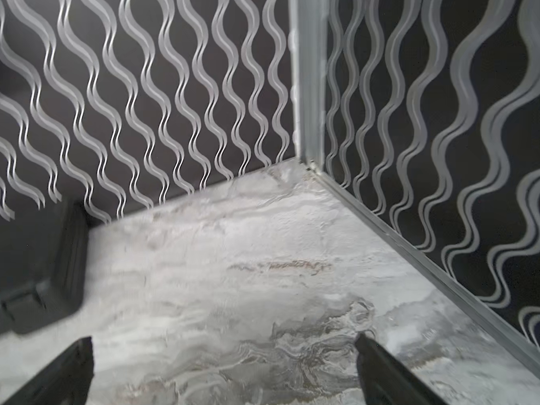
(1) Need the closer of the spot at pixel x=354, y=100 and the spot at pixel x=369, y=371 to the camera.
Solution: The spot at pixel x=369, y=371.
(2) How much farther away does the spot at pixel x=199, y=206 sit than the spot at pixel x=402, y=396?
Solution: Approx. 36.5 centimeters.
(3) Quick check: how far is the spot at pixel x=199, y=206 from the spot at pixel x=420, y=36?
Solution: Approx. 34.3 centimeters.
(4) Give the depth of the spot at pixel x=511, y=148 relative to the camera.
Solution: Approx. 22.5 centimeters.
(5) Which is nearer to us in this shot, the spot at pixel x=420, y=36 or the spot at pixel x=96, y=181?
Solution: The spot at pixel x=420, y=36.
